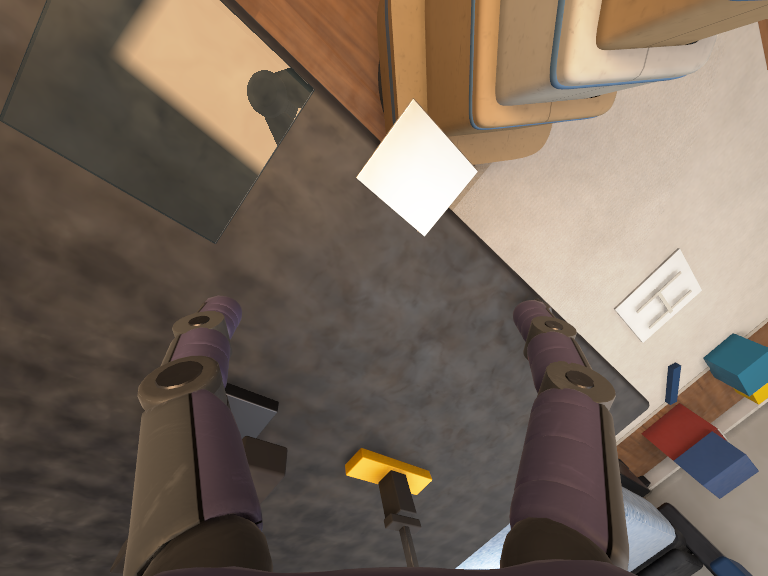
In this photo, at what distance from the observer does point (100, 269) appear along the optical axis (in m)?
0.261

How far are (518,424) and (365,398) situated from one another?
311 mm

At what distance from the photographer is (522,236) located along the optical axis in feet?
4.088

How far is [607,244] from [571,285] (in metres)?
0.252

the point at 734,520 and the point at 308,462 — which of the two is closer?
the point at 308,462

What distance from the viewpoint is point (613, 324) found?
5.349 ft

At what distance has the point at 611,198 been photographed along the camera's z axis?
1.267m

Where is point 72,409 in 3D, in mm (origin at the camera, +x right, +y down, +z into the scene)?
(-351, 137, 312)

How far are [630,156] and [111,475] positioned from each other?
1839 mm

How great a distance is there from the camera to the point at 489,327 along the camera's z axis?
0.399 meters

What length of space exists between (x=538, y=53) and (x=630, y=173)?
118.2cm

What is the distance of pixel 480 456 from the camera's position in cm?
52.9

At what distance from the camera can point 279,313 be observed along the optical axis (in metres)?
0.319

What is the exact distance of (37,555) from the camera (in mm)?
389

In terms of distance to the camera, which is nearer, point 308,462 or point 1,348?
point 1,348

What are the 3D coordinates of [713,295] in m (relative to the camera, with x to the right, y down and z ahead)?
(2.050, 0.047, 1.725)

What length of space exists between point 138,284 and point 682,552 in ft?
11.415

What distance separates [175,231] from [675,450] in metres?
3.295

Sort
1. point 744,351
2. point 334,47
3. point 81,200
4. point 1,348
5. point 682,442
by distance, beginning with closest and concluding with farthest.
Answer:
point 81,200 < point 1,348 < point 334,47 < point 744,351 < point 682,442

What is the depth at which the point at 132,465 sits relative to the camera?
14.22 inches

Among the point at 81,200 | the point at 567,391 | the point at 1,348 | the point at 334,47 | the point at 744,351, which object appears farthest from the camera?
the point at 744,351

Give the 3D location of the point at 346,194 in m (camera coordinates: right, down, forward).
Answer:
(-0.038, -0.095, 0.282)

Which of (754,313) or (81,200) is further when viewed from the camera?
(754,313)
